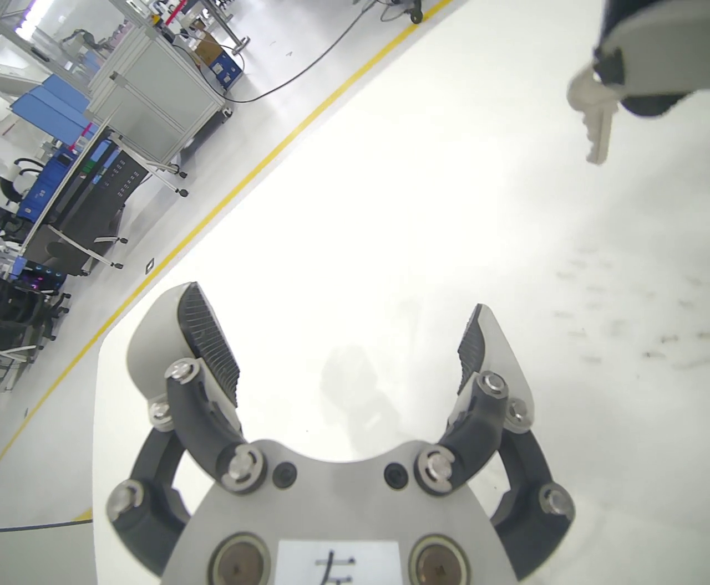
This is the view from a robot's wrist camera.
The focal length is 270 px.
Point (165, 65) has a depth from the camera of 2049 millimeters.
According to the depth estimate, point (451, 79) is 223 millimeters from the camera.
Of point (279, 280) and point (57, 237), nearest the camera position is point (279, 280).
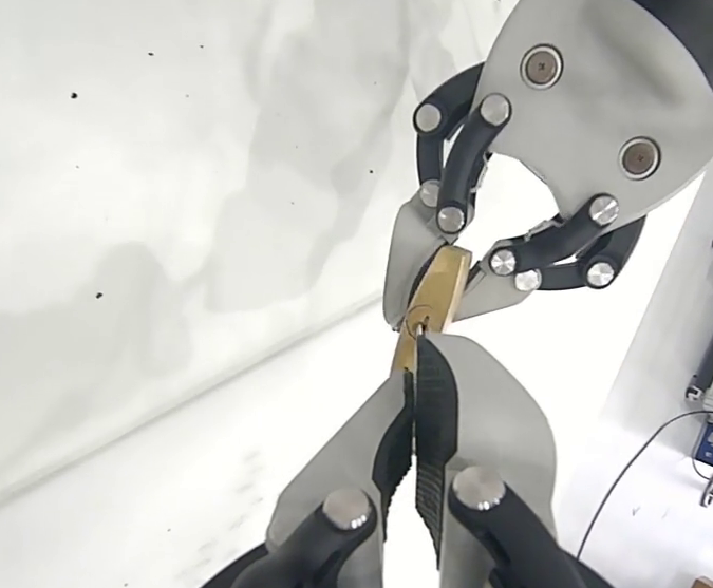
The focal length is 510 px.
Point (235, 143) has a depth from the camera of 231 millimeters.
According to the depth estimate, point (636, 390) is 2282 millimeters from the camera.
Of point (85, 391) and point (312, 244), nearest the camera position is point (85, 391).
